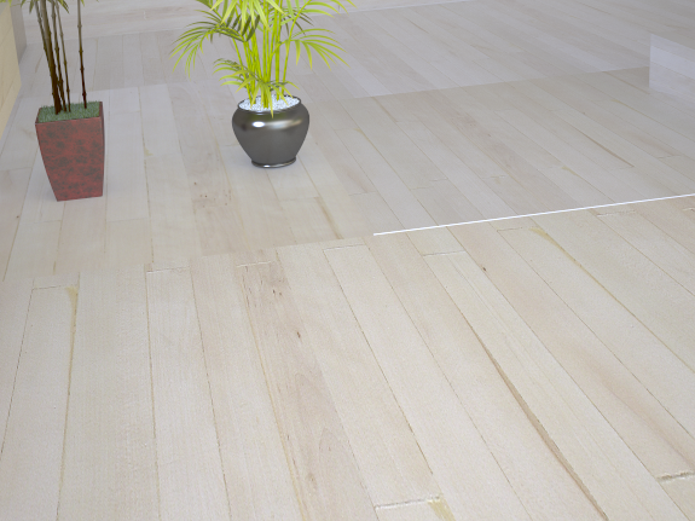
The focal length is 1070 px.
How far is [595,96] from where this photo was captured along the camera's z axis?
5.11m

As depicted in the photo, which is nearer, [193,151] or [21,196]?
[21,196]

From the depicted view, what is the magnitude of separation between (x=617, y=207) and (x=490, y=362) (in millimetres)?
963

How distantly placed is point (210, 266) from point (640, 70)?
136 inches

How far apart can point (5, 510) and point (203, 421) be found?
41cm

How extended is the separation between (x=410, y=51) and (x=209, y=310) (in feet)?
13.2

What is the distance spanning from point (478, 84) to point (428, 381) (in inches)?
137

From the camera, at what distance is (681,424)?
6.59 feet

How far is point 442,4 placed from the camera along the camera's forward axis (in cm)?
767

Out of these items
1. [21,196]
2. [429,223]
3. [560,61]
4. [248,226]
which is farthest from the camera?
[560,61]

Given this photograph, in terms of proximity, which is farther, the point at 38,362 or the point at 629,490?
the point at 38,362

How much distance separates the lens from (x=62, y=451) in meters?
2.02

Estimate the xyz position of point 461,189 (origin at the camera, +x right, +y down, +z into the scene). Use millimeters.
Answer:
(422, -268, 4008)

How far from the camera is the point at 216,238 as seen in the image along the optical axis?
296 cm

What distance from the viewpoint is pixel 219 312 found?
2530 millimetres

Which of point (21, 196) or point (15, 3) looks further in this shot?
point (15, 3)

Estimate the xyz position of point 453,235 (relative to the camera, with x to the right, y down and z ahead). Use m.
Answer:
(0.28, -0.07, 2.90)

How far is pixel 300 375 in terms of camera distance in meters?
2.24

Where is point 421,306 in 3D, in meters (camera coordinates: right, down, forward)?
(0.17, 0.10, 2.51)

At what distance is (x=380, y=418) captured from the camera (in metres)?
2.07

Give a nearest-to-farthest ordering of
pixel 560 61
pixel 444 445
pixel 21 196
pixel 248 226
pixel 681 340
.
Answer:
pixel 444 445 < pixel 681 340 < pixel 248 226 < pixel 21 196 < pixel 560 61

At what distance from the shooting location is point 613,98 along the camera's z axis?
5.05m

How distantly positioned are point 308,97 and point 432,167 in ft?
4.39
